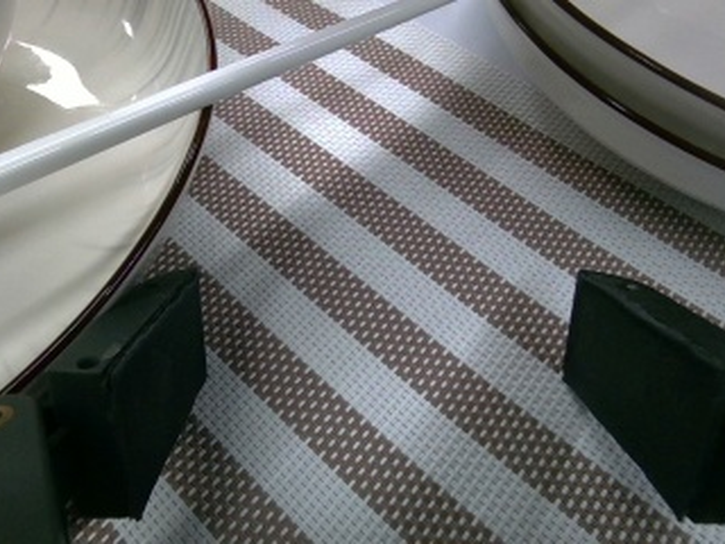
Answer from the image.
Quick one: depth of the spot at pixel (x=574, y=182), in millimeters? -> 128 mm
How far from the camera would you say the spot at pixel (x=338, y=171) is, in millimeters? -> 128 mm
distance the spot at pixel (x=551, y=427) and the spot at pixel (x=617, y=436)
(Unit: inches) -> 1 in
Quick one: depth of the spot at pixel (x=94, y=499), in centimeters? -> 6 cm
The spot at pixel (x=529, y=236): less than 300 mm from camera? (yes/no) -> yes
